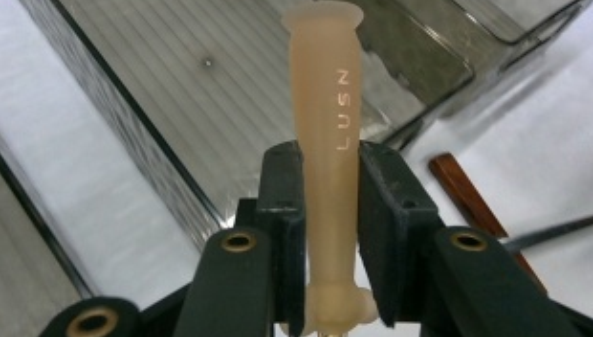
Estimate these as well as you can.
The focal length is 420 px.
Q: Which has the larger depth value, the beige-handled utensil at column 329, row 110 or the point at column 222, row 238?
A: The beige-handled utensil at column 329, row 110.
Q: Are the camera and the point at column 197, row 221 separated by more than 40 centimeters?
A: No.
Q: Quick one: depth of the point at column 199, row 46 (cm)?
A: 28 centimeters.
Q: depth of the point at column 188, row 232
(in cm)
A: 21 centimeters.
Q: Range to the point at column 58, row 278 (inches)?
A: 8 inches.
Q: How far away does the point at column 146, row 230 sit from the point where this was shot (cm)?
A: 22 centimeters.
